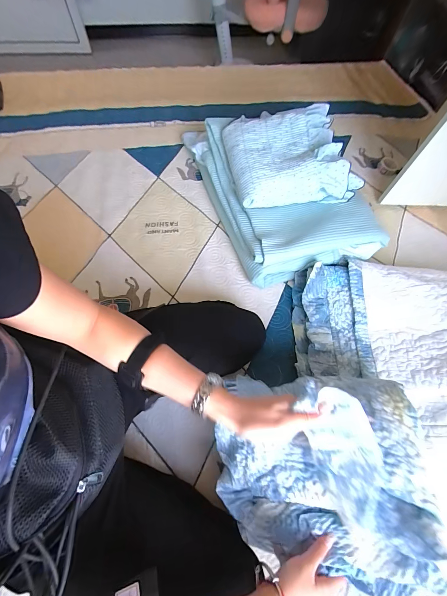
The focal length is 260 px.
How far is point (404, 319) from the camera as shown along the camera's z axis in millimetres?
592

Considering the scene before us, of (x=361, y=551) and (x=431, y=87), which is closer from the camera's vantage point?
(x=361, y=551)

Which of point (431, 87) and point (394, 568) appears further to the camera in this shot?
point (431, 87)

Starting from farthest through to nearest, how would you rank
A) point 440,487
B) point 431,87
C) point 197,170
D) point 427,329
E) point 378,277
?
point 431,87 > point 197,170 > point 378,277 > point 427,329 > point 440,487

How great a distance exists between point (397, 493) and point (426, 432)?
0.659ft

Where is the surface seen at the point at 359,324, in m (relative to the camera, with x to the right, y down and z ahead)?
(0.308, 0.060, 0.599)

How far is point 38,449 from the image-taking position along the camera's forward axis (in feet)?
0.940

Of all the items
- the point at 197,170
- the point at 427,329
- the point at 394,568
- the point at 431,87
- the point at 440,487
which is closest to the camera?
the point at 394,568

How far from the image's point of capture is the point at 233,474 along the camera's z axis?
1.434 ft

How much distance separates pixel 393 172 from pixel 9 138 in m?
1.269

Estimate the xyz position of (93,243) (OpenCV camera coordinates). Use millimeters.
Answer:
(-346, -145, 707)

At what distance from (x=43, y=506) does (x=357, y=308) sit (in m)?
0.626

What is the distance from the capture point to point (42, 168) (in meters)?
0.822

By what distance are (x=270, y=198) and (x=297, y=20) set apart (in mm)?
1209

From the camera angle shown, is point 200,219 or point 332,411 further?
point 200,219

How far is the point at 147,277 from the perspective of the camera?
685mm

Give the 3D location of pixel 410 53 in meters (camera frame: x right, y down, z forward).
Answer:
(0.777, -1.019, 1.102)

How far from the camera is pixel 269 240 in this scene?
62.6cm

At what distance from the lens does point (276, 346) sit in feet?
2.071

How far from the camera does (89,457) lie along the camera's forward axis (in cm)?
31.1

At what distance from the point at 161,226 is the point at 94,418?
0.545 m

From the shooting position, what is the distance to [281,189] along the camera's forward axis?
0.647m

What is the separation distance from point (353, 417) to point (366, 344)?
0.356 meters
